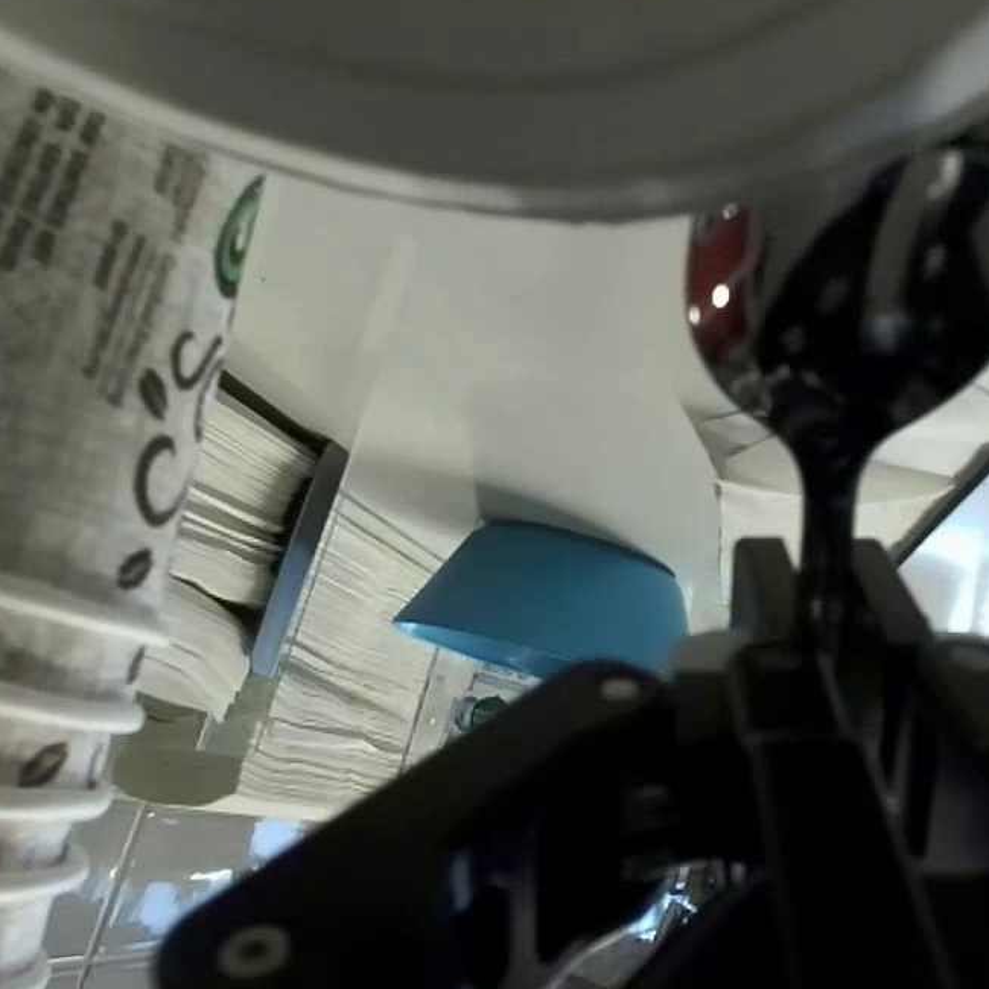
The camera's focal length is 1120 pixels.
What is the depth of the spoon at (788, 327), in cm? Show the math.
True size ≈ 3.8 cm
Opposite edges: (688, 272), (933, 408)
Size in pixels = √((933 - 688)² + (408 - 272)²) = 280 px
Distance from the camera = focal length · true size / size in pixels = 1120 · 3.8 / 280 = 15.2 cm
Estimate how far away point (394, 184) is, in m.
0.13
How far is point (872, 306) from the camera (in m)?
0.14
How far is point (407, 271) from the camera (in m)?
0.30
